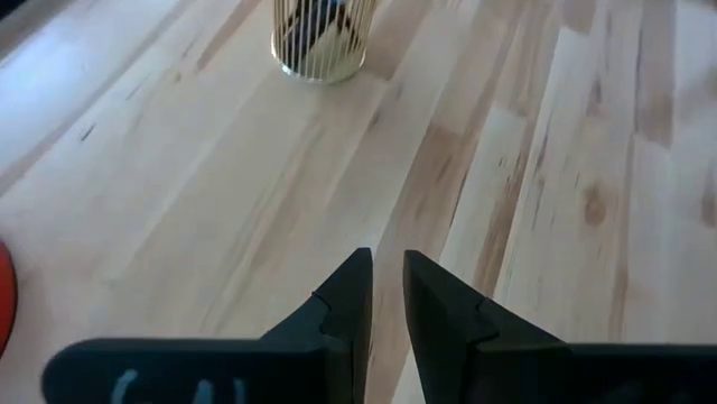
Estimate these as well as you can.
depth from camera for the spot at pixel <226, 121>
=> 265 millimetres.
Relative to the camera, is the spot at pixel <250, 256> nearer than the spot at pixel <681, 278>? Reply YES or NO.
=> YES
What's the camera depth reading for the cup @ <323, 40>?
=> Estimated at 263 millimetres.
